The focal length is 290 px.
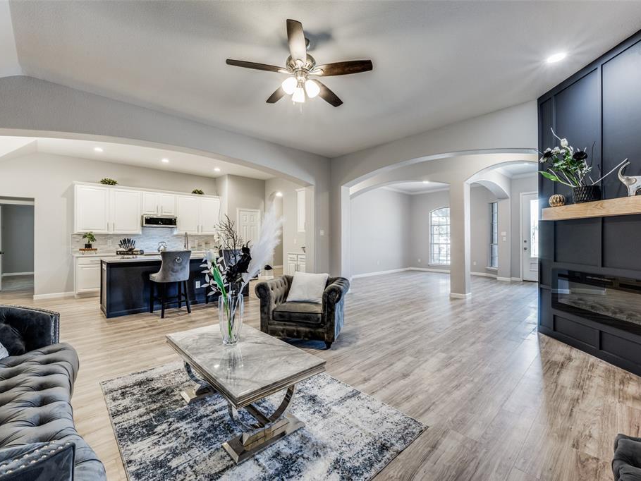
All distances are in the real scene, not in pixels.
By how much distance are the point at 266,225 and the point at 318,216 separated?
4416 mm

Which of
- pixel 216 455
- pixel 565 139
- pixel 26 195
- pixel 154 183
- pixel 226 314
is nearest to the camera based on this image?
pixel 216 455

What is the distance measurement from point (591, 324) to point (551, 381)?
106 centimetres

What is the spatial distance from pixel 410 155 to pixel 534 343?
3.23m

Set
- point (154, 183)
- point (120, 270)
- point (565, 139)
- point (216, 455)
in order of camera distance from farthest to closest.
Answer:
point (154, 183)
point (120, 270)
point (565, 139)
point (216, 455)

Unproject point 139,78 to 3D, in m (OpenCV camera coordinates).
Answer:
(-1.97, -1.76, 3.19)

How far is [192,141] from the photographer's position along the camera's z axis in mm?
4310

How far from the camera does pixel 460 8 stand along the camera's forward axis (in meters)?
2.22

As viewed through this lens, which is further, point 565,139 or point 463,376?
point 565,139

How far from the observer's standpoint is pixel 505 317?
4.56 metres

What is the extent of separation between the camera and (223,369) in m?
1.80

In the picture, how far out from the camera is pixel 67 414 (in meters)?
1.39

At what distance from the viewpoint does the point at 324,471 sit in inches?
62.5

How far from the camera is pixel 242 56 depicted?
2.81 meters

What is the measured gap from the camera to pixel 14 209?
31.2 feet

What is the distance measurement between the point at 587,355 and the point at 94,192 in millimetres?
8790

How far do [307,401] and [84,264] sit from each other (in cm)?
637

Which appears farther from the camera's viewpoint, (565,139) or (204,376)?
(565,139)

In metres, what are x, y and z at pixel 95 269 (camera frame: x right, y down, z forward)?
(-4.87, 0.62, 6.34)

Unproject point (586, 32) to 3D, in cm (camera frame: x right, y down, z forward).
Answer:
(234, -183, 258)

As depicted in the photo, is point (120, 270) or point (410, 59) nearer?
point (410, 59)

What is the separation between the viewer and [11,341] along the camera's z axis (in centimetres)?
204

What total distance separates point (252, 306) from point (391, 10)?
4.60m
